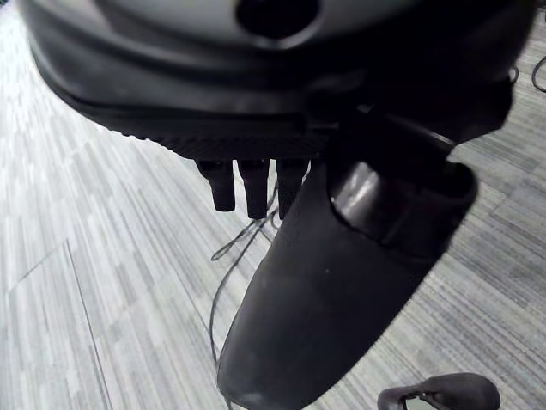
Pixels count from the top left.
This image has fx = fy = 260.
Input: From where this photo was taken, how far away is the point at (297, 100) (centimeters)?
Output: 5.0 cm from the camera.
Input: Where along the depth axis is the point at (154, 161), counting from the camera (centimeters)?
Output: About 106.5 cm.
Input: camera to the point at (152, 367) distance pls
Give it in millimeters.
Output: About 660 mm.
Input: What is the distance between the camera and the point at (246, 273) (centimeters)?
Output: I'd say 67.3 cm.
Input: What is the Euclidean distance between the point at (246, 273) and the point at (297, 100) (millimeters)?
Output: Best guess: 657 mm.
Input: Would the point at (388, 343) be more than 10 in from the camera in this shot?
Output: Yep.
